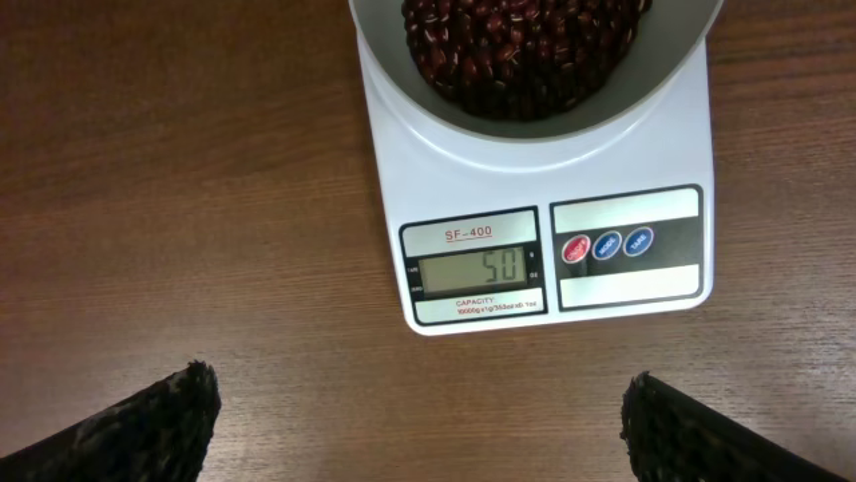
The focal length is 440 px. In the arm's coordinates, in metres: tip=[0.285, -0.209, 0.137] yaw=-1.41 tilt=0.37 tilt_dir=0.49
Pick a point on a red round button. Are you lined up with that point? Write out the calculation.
Red round button: at (575, 252)
Where the gripper would land: (457, 281)
Offset right in the image ≈ 0.057 m
Offset up in the image ≈ 0.017 m
Image right, in the arm's axes = (cos(yaw), sin(yaw)) = (cos(-1.41), sin(-1.41)) = (0.160, -0.987)
Image up, in the arm's axes = (-sin(yaw), cos(yaw)) = (0.987, 0.160)
Move = offset right * image right + offset up * image up = 0.057 * (0.160, -0.987) + 0.017 * (0.987, 0.160) = (0.026, -0.054) m
Target = tip + move = (0.285, -0.209) + (0.026, -0.054) = (0.311, -0.263) m
Length of the move = sqrt(0.026^2 + (-0.054)^2) = 0.060 m
Lined up (within 0.02 m)? 0.060 >= 0.02, so no
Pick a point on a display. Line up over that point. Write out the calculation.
Display: at (486, 268)
Where the gripper would land: (457, 281)
Offset right in the image ≈ 0.014 m
Offset up in the image ≈ 0.008 m
Image right, in the arm's axes = (cos(yaw), sin(yaw)) = (cos(-1.41), sin(-1.41)) = (0.160, -0.987)
Image up, in the arm's axes = (-sin(yaw), cos(yaw)) = (0.987, 0.160)
Move = offset right * image right + offset up * image up = 0.014 * (0.160, -0.987) + 0.008 * (0.987, 0.160) = (0.010, -0.013) m
Target = tip + move = (0.285, -0.209) + (0.010, -0.013) = (0.295, -0.222) m
Length of the move = sqrt(0.010^2 + (-0.013)^2) = 0.016 m
Already lined up (within 0.02 m)? 0.016 < 0.02, so yes
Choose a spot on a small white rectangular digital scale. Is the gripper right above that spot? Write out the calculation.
Small white rectangular digital scale: at (545, 236)
Where the gripper would land: (457, 281)
Offset right in the image ≈ 0.042 m
Offset up in the image ≈ 0.025 m
Image right, in the arm's axes = (cos(yaw), sin(yaw)) = (cos(-1.41), sin(-1.41)) = (0.160, -0.987)
Image up, in the arm's axes = (-sin(yaw), cos(yaw)) = (0.987, 0.160)
Move = offset right * image right + offset up * image up = 0.042 * (0.160, -0.987) + 0.025 * (0.987, 0.160) = (0.031, -0.037) m
Target = tip + move = (0.285, -0.209) + (0.031, -0.037) = (0.316, -0.246) m
Length of the move = sqrt(0.031^2 + (-0.037)^2) = 0.048 m
Lined up (within 0.02 m)? 0.048 >= 0.02, so no
